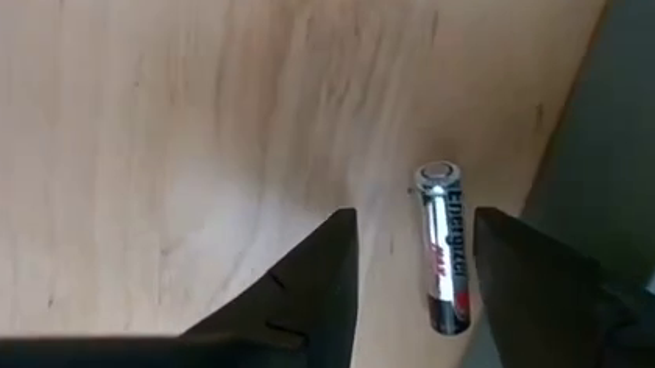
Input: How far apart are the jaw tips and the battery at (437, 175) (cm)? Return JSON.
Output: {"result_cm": 1.2}
